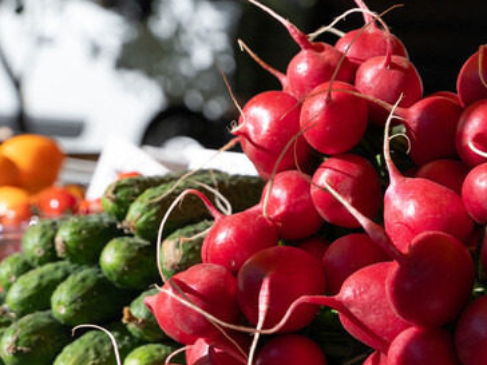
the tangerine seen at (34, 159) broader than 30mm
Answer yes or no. Yes.
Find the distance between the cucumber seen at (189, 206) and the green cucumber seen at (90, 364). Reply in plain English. Going straight from the cucumber seen at (189, 206) to the green cucumber seen at (90, 364) covers 105mm.
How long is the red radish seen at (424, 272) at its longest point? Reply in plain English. At full length, the red radish seen at (424, 272) measures close to 75mm.
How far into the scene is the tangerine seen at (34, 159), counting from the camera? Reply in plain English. Along the camera's viewing axis, the tangerine seen at (34, 159) is 1077mm out.
